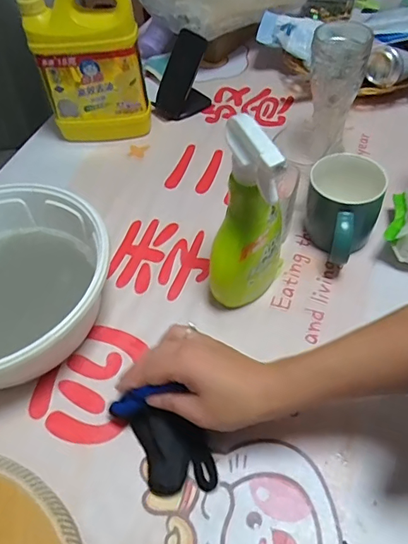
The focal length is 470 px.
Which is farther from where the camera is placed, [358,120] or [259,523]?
[358,120]

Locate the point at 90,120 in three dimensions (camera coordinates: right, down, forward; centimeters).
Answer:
(-17.2, -22.8, 69.7)

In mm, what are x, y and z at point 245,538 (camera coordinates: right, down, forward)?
(33, 213, 388)

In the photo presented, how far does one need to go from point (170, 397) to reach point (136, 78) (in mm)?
462

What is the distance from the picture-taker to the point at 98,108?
680 millimetres

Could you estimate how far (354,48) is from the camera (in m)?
0.543

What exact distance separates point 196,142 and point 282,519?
0.521 meters

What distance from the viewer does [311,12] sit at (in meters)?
0.911

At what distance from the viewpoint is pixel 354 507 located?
39.5cm

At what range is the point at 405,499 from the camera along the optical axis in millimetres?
395

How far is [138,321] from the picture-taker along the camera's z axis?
52.0cm

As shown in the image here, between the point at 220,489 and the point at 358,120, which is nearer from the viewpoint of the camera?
the point at 220,489

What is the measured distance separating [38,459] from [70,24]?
0.516 m

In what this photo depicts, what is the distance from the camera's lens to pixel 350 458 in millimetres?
416

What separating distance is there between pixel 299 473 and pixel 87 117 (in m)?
0.554

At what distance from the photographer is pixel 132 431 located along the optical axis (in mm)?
446

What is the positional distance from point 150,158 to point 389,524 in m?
0.537

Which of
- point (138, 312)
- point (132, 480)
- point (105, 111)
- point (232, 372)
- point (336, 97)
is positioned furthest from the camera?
point (105, 111)

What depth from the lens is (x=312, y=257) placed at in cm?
55.7

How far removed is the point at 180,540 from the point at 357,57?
21.20 inches

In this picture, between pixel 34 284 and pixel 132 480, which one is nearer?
pixel 132 480

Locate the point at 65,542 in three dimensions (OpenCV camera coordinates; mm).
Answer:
(-111, 216, 390)

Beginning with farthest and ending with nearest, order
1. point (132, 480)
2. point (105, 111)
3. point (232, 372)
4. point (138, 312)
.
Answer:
point (105, 111) → point (138, 312) → point (132, 480) → point (232, 372)
